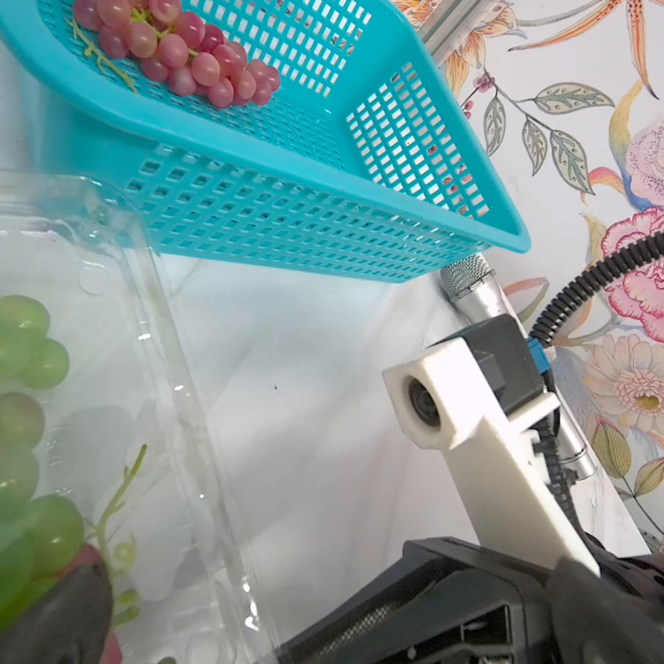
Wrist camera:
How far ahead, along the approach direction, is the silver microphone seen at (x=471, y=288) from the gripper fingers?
0.334 m

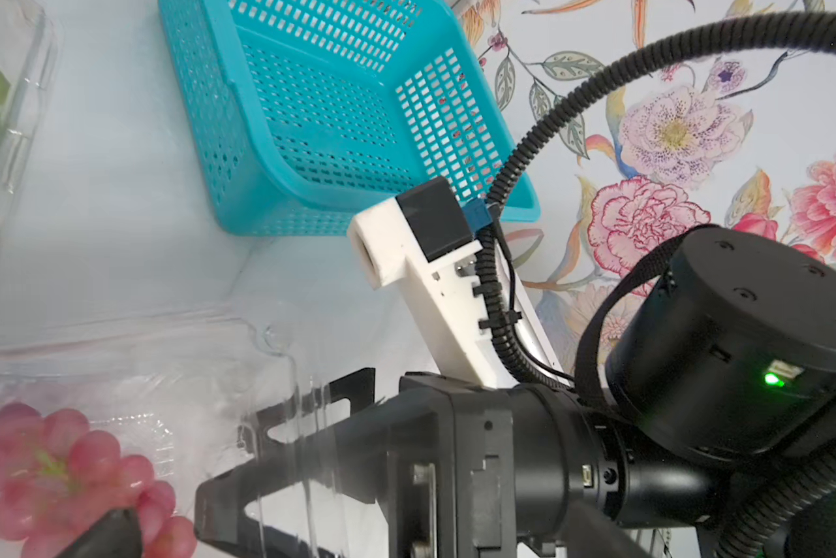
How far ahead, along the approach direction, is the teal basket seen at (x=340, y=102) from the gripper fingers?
0.429 m

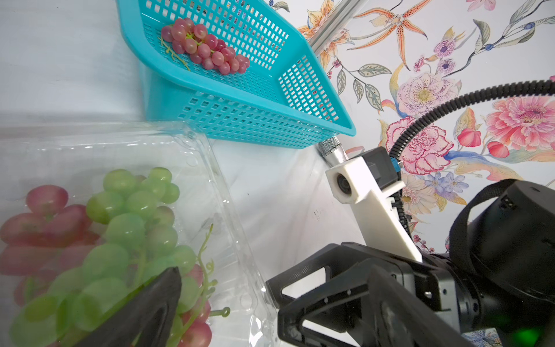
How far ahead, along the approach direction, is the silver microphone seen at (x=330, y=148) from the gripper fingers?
0.342 m

